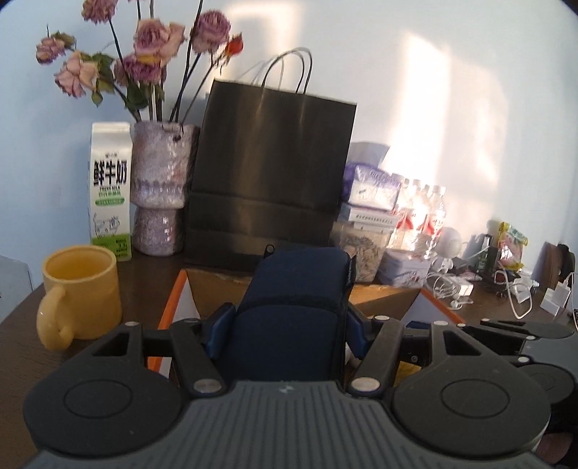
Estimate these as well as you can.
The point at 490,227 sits 0.683 metres from the camera.
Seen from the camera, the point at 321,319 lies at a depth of 0.114 metres.
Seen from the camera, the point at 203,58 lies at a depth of 0.448 metres.
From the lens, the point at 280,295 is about 0.127 metres away.
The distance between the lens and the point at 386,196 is 0.458 metres.
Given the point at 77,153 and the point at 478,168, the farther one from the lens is the point at 478,168.
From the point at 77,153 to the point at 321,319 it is 0.659 metres.
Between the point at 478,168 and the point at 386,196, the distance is 0.422 metres.
